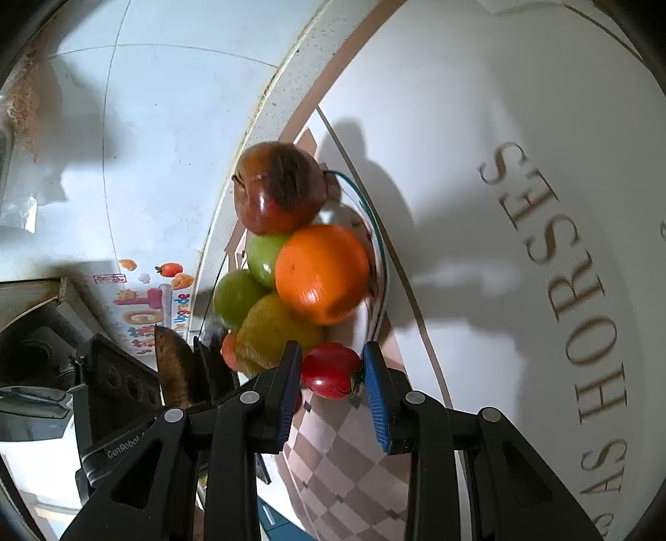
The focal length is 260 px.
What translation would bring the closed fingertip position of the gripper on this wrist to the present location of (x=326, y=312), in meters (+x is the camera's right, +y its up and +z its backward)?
(-0.004, 0.020, -0.011)

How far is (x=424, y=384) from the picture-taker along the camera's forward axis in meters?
0.138

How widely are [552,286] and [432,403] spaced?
7.4 centimetres

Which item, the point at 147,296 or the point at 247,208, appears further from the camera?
the point at 147,296

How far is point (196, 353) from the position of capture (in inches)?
18.75

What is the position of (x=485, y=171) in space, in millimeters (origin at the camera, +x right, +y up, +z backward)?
(77, 56, -104)

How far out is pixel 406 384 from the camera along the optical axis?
8.9 centimetres

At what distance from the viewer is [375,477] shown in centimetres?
16.7

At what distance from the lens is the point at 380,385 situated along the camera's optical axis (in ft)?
0.287

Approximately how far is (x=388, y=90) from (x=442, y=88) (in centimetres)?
4.7

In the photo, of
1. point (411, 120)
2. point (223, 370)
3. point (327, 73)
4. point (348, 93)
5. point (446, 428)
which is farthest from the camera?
point (223, 370)

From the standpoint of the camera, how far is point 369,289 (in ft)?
0.484

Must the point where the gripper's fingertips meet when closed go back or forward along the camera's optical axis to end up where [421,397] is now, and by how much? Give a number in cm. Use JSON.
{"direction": "back", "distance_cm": 5.1}

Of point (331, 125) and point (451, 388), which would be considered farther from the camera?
point (331, 125)

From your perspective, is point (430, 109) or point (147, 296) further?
point (147, 296)

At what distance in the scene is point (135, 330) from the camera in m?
0.660

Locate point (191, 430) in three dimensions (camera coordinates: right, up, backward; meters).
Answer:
(-0.045, -0.048, -0.064)

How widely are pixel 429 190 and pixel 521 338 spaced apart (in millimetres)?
93

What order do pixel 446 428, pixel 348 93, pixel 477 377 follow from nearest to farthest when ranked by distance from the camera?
pixel 446 428 → pixel 477 377 → pixel 348 93

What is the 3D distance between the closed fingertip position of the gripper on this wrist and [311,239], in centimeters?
6.2

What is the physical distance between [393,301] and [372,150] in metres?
0.107

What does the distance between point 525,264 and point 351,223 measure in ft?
0.369

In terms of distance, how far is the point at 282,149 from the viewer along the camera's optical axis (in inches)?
5.12

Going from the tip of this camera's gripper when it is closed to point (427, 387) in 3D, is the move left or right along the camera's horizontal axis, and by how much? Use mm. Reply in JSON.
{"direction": "right", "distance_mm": 56}

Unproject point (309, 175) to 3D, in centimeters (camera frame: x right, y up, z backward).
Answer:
(-1.3, 6.1, -13.8)

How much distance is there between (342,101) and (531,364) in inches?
9.28

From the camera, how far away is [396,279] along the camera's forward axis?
0.154 metres
